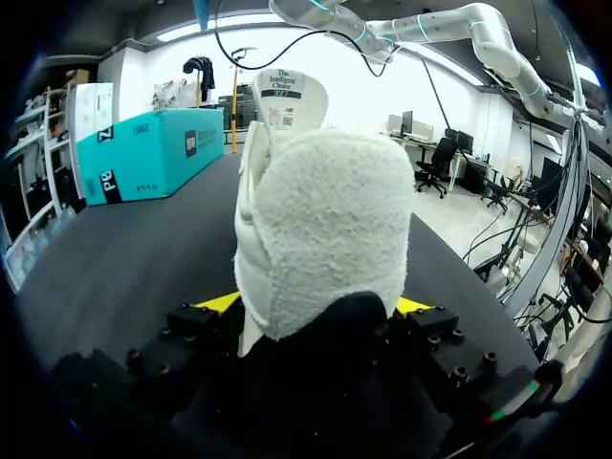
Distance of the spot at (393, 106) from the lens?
283.4 cm

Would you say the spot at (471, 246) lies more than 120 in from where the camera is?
nope

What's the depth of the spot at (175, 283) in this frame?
13.8 cm

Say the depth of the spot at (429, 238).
22.8 cm

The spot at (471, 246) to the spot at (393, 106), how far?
260.5 cm

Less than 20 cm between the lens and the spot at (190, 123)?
nope

